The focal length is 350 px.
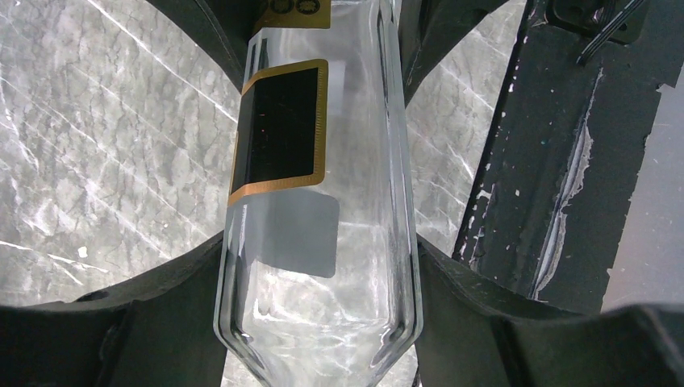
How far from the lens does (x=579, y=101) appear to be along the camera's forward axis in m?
0.260

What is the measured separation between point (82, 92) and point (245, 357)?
0.237 m

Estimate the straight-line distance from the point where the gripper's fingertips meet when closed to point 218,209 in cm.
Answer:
12.8

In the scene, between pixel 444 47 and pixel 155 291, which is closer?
pixel 155 291

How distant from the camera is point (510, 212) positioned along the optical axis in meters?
0.259

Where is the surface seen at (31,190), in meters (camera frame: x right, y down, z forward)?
(-0.216, -0.003, 0.240)

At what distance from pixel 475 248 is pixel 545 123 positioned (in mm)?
108

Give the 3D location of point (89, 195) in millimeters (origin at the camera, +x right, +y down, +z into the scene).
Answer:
(-177, 0, 243)

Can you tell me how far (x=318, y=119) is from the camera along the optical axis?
0.399 ft

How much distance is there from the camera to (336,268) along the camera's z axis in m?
0.109

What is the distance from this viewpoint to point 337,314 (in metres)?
0.106

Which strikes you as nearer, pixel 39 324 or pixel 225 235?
pixel 39 324

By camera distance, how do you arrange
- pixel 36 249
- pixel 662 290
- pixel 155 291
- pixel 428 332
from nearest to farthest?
pixel 155 291, pixel 428 332, pixel 36 249, pixel 662 290

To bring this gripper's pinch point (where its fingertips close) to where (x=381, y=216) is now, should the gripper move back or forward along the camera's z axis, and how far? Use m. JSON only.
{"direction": "back", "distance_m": 0.034}

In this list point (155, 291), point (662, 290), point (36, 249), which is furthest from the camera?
point (662, 290)

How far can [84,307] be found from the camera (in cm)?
6.2

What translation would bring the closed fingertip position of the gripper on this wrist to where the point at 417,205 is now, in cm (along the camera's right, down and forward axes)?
(6.2, -1.0, 10.7)

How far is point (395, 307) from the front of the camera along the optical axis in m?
0.108

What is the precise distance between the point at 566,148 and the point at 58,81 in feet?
1.217

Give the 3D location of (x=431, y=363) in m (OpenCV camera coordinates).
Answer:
(0.025, 0.047, 0.097)

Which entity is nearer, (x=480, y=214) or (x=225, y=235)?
(x=225, y=235)

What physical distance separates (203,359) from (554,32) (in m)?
0.307

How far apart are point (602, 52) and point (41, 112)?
40.9 cm

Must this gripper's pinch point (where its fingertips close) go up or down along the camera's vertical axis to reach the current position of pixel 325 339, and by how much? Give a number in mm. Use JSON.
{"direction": "down", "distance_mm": 26}

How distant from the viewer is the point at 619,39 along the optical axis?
0.842 feet

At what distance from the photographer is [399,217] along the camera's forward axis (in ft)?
0.385

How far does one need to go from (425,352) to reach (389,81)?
3.73 inches
